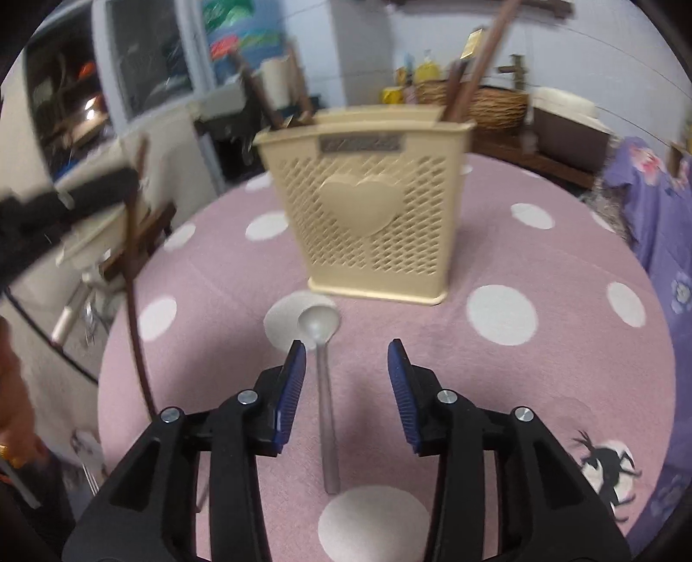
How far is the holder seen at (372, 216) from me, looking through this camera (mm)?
182 millimeters
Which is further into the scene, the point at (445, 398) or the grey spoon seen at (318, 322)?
The grey spoon seen at (318, 322)
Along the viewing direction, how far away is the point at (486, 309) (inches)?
8.6 inches
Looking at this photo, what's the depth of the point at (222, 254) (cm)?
34.0 centimeters
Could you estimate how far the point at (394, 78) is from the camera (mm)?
910 millimeters
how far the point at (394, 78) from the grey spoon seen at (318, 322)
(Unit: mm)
1167 millimeters
